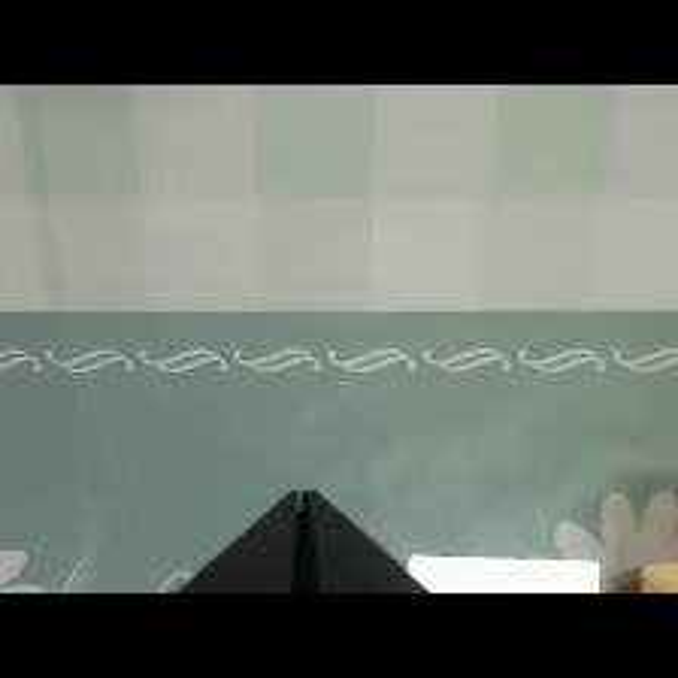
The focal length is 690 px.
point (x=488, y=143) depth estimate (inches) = 9.8
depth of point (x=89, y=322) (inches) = 10.6
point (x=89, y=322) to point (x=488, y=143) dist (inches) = 6.4
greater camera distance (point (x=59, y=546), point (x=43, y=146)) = point (x=59, y=546)
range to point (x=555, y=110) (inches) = 9.7
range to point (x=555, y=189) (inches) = 10.0
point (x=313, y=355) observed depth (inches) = 10.8
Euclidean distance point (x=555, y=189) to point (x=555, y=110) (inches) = 1.1
